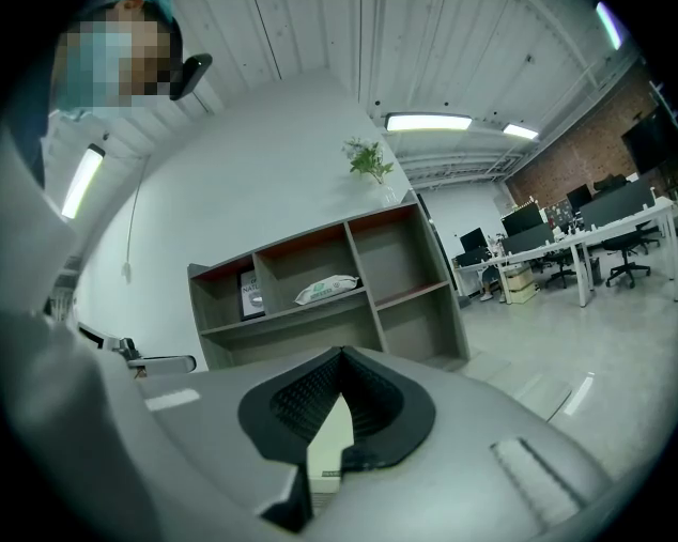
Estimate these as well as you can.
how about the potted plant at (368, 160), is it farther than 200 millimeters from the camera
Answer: yes
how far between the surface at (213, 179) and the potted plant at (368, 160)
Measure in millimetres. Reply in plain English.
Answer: The distance is about 853 millimeters.
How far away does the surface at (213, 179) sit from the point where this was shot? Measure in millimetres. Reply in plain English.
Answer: That's 705 millimeters.
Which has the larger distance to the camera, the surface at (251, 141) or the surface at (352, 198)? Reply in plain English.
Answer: It's the surface at (251, 141).
